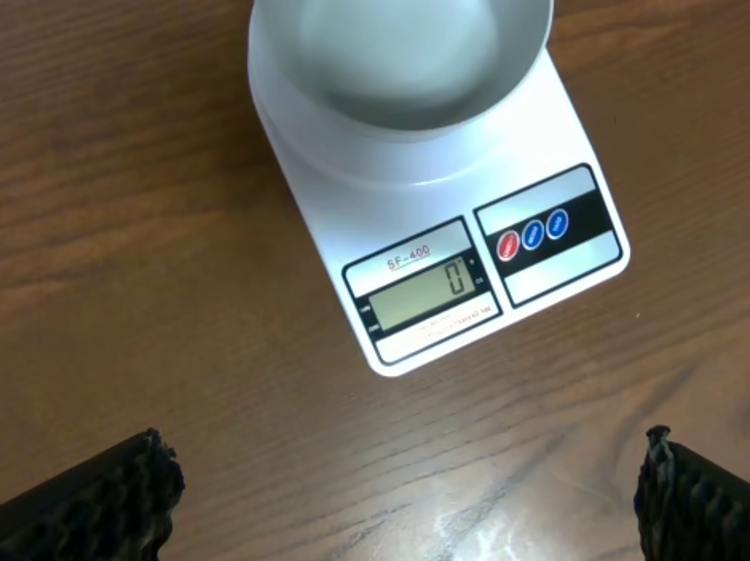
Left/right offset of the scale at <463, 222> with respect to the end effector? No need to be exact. Roughly 0.03 metres right.
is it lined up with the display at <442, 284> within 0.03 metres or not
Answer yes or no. No.
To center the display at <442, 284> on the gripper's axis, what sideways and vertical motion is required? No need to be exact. Move the gripper 0.02 metres right and 0.04 metres down.
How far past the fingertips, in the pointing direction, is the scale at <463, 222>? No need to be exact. Looks like 0.18 metres.
